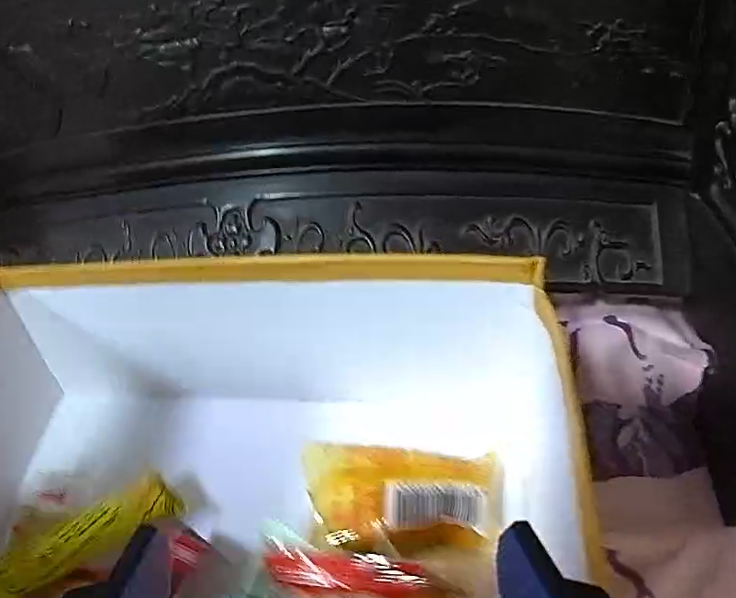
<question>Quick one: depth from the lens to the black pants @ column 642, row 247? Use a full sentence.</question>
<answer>I'd need a view that shows the black pants, and this one doesn't.</answer>
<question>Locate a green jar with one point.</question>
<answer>I don't see any green jar in this image.</answer>
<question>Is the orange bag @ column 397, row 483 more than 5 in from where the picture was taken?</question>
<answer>Yes.</answer>
